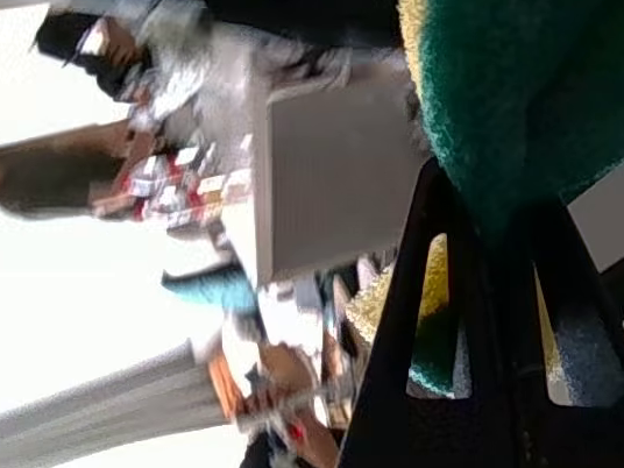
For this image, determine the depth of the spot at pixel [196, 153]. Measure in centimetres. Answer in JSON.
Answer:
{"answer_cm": 183.4}
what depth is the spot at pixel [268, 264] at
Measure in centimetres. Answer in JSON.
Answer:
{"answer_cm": 168.4}
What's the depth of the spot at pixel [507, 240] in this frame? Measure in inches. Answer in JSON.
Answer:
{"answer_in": 4.2}
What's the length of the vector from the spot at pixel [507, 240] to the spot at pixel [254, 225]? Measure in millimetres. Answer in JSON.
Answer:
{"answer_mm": 1488}
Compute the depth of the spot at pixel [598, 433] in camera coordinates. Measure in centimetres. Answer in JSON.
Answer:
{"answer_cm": 8.2}
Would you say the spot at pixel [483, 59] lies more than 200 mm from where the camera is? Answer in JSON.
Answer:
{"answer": false}
